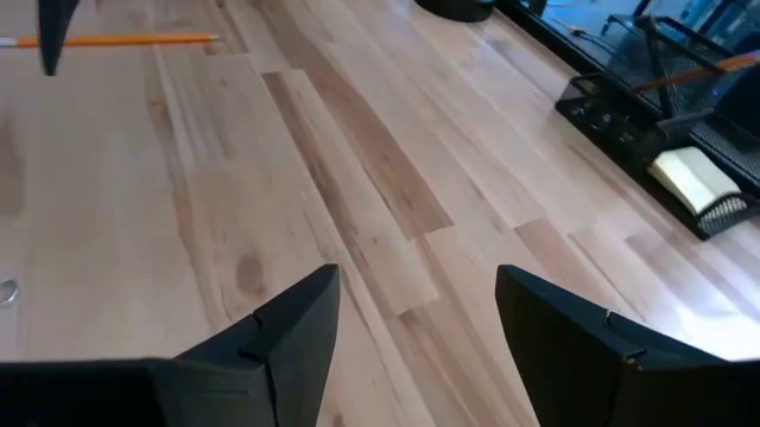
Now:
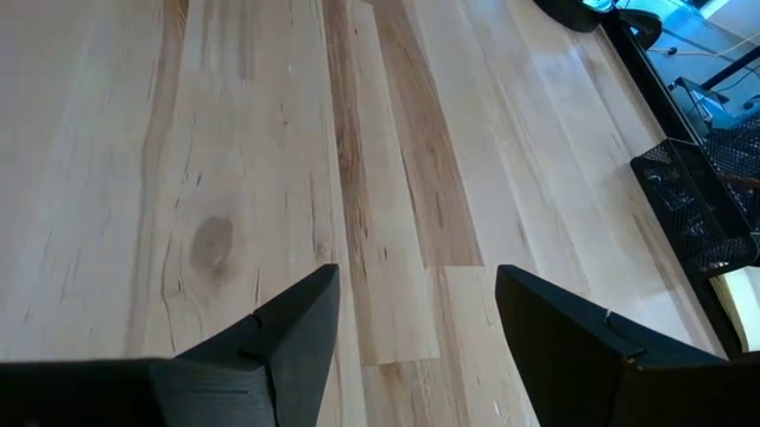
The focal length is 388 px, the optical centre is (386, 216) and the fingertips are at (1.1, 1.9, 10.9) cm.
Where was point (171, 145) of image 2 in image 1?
[197, 222]
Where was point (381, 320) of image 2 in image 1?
[388, 286]
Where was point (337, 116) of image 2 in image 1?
[306, 158]
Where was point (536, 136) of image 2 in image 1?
[467, 116]
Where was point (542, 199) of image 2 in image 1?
[489, 163]
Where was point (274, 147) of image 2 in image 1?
[268, 197]
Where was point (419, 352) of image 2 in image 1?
[424, 298]
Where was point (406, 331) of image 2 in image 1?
[409, 287]
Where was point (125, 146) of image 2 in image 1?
[168, 236]
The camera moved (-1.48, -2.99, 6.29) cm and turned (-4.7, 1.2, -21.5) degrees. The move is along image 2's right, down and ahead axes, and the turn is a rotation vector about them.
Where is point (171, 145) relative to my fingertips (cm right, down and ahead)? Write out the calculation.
Same point in image 1: (197, 222)
Lens distortion: small
Corrected for the turn = (197, 222) rotated by (4.7, -1.2, 21.5) degrees = (202, 118)
Parallax in x = 202 - 171 = 31 px
Pixels from centre = 202 - 386 = -184 px
Depth = (focal length * move right - pixels from centre * move ahead) / parallax = (388 * (-1.48) - (-184) * 6.29) / 31 = (-574.24 - (-1157.36)) / 31 = 583.12 / 31 = 18.8 cm
Right of the camera = (x - centre x) * depth / focal length = (171 - 386) * 18.8 / 388 = -10.4 cm
Down from the camera = (y - centre y) * depth / focal length = (145 - 216) * 18.8 / 388 = -3.4 cm
Offset = (right, down, depth) - fingertips = (-10.4, -3.4, 18.8) - (1.1, 1.9, 10.9) = (-11.5, -5.3, 7.9) cm
Would the fingertips close on that exact spot? no
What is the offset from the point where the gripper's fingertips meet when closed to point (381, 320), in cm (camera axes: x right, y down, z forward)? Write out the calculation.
Same point in image 1: (388, 286)
Lens distortion: small
Corrected for the turn = (388, 286) rotated by (4.7, -1.2, 21.5) degrees = (360, 249)
Parallax in y = 249 - 320 = -71 px
Pixels from centre = 249 - 216 = 33 px
Depth = (focal length * move down - pixels from centre * move ahead) / parallax = (388 * (-2.99) - 33 * 6.29) / (-71) = (-1160.12 - 207.57) / (-71) = -1367.69 / (-71) = 19.3 cm
Right of the camera = (x - centre x) * depth / focal length = (381 - 386) * 19.3 / 388 = -0.2 cm
Down from the camera = (y - centre y) * depth / focal length = (320 - 216) * 19.3 / 388 = 5.2 cm
Offset = (right, down, depth) - fingertips = (-0.2, 5.2, 19.3) - (1.1, 1.9, 10.9) = (-1.3, 3.3, 8.4) cm
Would the fingertips close on that exact spot? no
